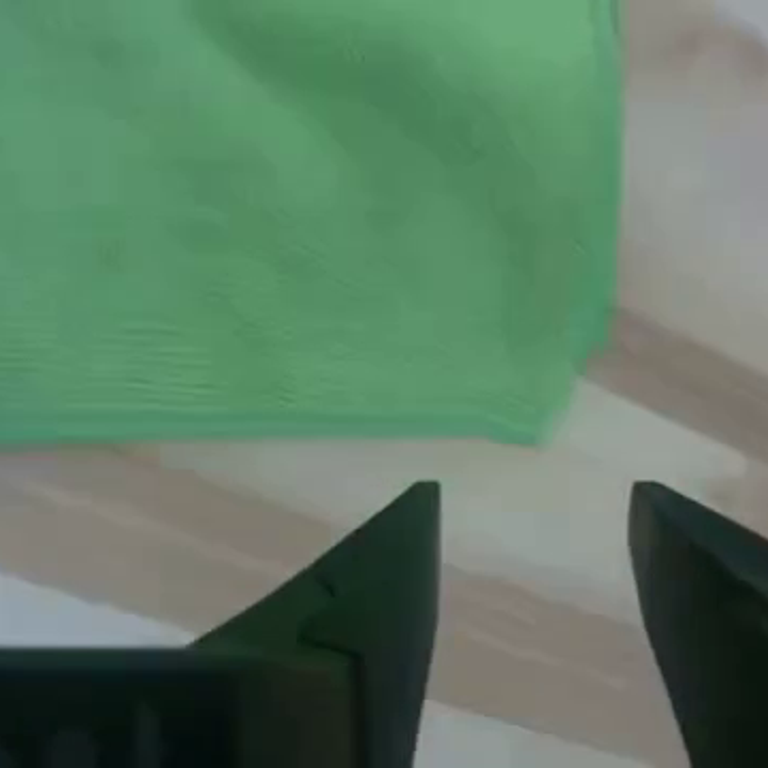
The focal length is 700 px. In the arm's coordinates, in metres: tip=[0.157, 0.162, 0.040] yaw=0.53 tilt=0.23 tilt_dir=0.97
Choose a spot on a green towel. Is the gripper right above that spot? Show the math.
Green towel: at (176, 216)
Where the gripper would land: (467, 404)
Gap right in the picture ≈ -0.061 m
Gap up in the picture ≈ 0.043 m
Picture right, in the arm's axes = (cos(yaw), sin(yaw)) = (cos(0.53), sin(0.53)) = (0.863, 0.506)
Picture up, in the arm's axes = (-sin(yaw), cos(yaw)) = (-0.506, 0.863)
Move = gap right · picture right + gap up · picture up = -0.061 · (0.863, 0.506) + 0.043 · (-0.506, 0.863) = (-0.074, 0.006) m
Goal = tip + move = (0.157, 0.162) + (-0.074, 0.006) = (0.083, 0.168) m
Length of the move = √((-0.074)² + 0.006²) = 0.074 m
Lined up (within 0.02 m)? 0.074 ≥ 0.02, so no
